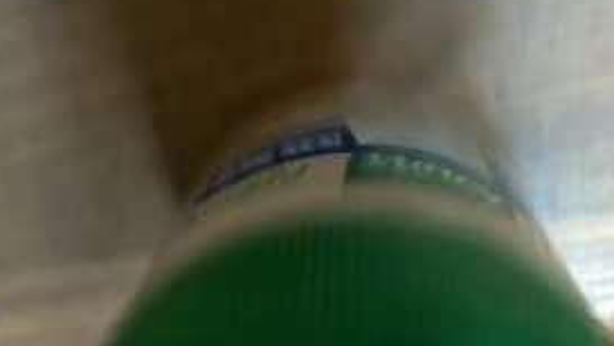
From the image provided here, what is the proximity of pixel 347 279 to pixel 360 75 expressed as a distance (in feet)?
0.240

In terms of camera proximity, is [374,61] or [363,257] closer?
[363,257]

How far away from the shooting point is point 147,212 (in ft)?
0.501

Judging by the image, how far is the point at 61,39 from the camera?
0.137m

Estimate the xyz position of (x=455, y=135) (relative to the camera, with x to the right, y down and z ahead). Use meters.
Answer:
(0.028, -0.007, 0.138)

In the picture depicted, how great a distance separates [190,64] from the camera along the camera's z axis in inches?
5.42

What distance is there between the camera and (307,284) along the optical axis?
2.74 inches

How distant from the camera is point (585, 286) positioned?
0.153 meters

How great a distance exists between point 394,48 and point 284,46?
0.066 feet

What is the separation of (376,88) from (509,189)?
3.4 cm

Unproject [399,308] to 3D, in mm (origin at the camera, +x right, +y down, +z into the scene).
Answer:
(8, 12, 66)

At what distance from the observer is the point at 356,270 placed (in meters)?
0.070

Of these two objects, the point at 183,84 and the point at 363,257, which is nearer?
the point at 363,257

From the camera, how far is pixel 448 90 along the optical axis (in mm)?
136

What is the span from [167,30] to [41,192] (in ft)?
0.148

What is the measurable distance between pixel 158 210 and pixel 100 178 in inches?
0.52

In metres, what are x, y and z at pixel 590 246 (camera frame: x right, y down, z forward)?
(0.059, 0.015, 0.149)

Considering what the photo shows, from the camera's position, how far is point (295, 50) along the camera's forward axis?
13.5cm

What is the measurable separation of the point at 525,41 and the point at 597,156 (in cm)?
2.8

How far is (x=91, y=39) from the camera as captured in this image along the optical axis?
13.7cm
